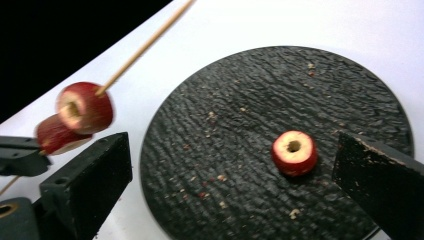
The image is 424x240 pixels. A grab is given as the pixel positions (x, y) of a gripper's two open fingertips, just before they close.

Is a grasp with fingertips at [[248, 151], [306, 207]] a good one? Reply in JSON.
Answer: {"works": false, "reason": "slips"}

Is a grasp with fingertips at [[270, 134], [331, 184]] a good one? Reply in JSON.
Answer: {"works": true}

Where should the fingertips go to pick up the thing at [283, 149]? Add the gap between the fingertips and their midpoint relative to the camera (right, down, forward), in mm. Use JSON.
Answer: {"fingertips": [[258, 161], [334, 154]], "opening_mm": 52, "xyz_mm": [60, 28, 158]}

